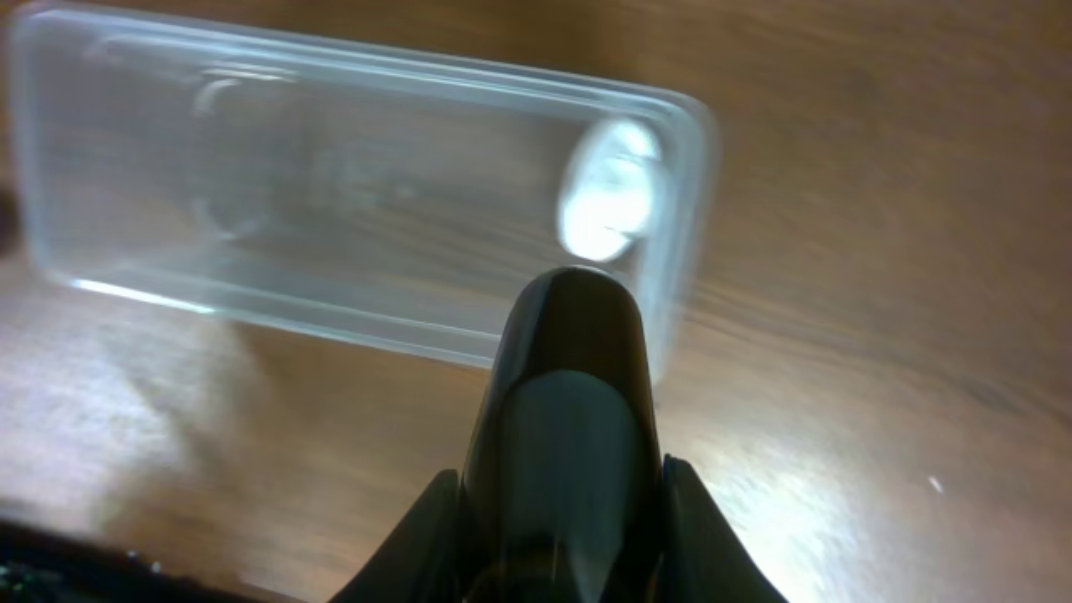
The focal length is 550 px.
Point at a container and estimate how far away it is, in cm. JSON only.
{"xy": [298, 183], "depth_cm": 35.1}
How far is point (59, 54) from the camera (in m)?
0.351
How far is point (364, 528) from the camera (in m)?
0.407
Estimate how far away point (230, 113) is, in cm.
34.6
